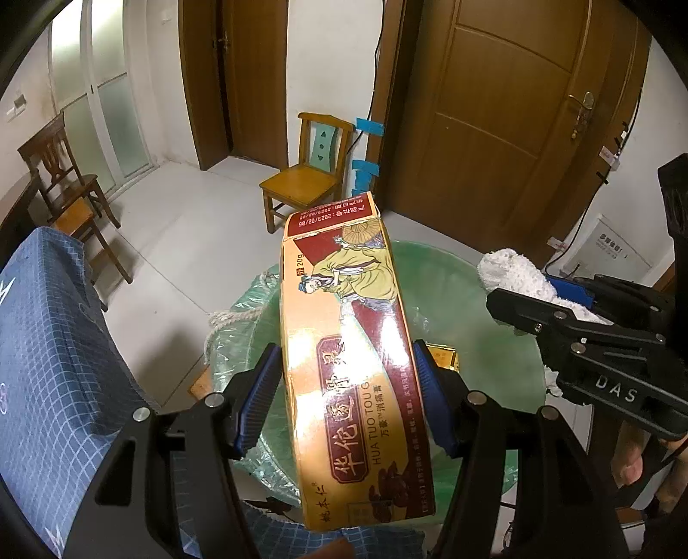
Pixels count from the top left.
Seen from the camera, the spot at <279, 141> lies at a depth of 146.2 cm.
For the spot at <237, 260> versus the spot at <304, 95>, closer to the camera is the spot at <304, 95>.
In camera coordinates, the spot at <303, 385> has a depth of 10.1 cm.
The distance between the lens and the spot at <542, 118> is 67.4 cm.
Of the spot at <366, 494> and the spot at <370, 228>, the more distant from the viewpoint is the spot at <370, 228>.
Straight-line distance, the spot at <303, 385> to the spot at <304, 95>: 128.4 cm.
